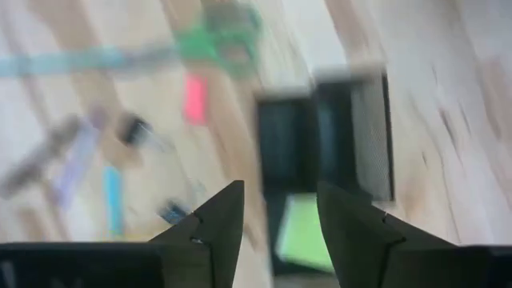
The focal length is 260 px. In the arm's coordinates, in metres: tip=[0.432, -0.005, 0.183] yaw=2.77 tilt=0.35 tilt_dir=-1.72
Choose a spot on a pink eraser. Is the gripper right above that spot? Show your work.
Pink eraser: pixel (196, 87)
Where the gripper would land: (279, 159)
Offset right in the picture ≈ -0.097 m
Offset up in the picture ≈ 0.083 m
Picture right, in the arm's axes = (cos(yaw), sin(yaw)) = (cos(2.77), sin(2.77)) = (-0.932, 0.363)
Picture up, in the arm's axes = (-sin(yaw), cos(yaw)) = (-0.363, -0.932)
Move = offset right × picture right + offset up × picture up = -0.097 × (-0.932, 0.363) + 0.083 × (-0.363, -0.932) = (0.060, -0.113) m
Target = tip + move = (0.432, -0.005) + (0.060, -0.113) = (0.492, -0.118) m
Distance to move = √(0.060² + (-0.113)²) = 0.128 m
Lined up (within 0.02 m)? 0.128 ≥ 0.02, so no
